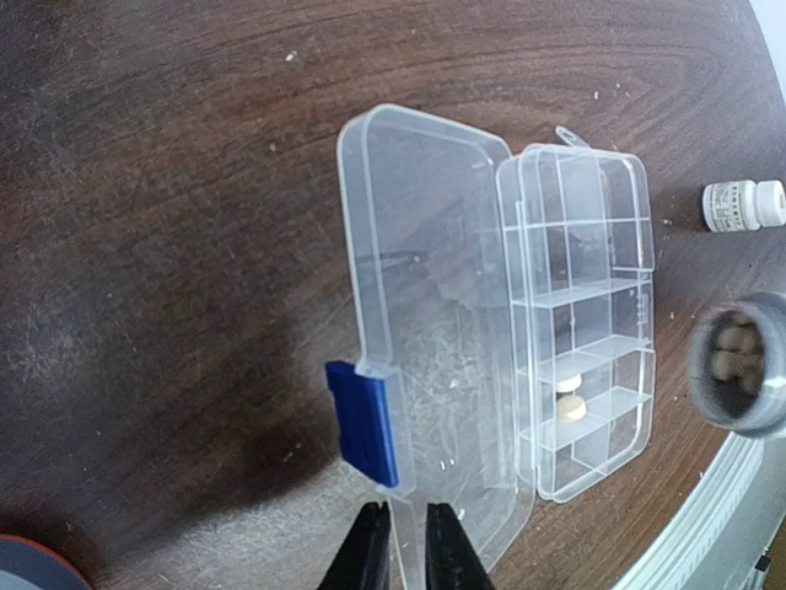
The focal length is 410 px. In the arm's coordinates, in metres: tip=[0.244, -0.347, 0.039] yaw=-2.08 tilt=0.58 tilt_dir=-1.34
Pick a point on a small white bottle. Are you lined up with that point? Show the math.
Small white bottle: pixel (743, 205)
Going straight down, the gripper lands at: (364, 473)
Error right in the picture ≈ 0.207 m
Error up in the picture ≈ 0.107 m
Picture right, in the arm's axes = (cos(yaw), sin(yaw)) = (cos(-2.08), sin(-2.08)) = (-0.487, -0.873)
Picture up, in the arm's axes = (-sin(yaw), cos(yaw)) = (0.873, -0.487)
Move = error right × picture right + error up × picture up = 0.207 × (-0.487, -0.873) + 0.107 × (0.873, -0.487) = (-0.007, -0.233) m
New position = tip + move = (0.244, -0.347) + (-0.007, -0.233) = (0.237, -0.580) m
Distance to move = √((-0.007)² + (-0.233)²) = 0.233 m
Lined up (within 0.02 m)? 0.233 ≥ 0.02, so no
